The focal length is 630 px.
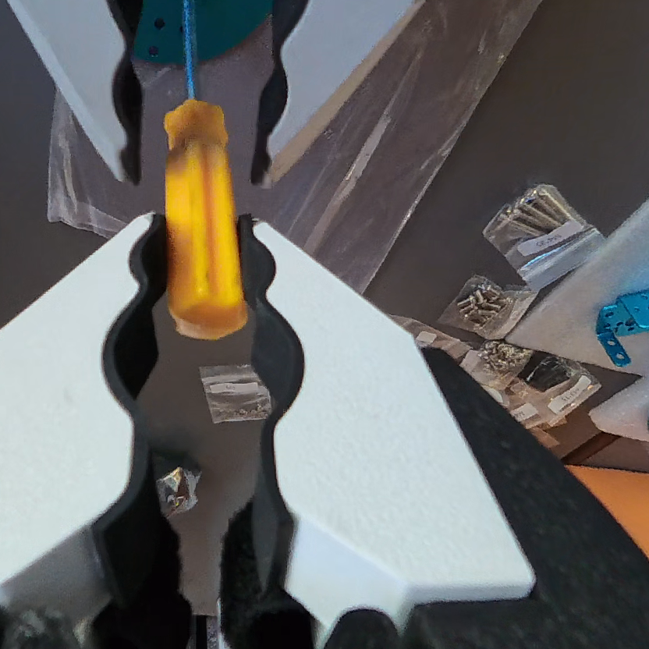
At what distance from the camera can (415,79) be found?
10.33 inches

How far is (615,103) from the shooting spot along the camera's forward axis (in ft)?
0.951

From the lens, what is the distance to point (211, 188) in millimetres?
141

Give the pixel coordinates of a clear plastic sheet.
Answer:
(395, 125)

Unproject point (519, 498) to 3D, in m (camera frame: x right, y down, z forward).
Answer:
(0.021, 0.019, 0.078)

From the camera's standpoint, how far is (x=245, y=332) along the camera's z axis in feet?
1.189

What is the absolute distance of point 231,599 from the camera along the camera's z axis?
1.606 ft

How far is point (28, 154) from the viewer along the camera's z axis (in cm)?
25.2

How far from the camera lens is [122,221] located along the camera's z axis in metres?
0.289

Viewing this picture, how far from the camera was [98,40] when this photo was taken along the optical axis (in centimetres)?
11.0

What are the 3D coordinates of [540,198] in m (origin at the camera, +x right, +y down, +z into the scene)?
(0.098, -0.062, 0.319)

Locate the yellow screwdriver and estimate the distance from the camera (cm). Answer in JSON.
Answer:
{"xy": [205, 254], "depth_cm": 13.0}
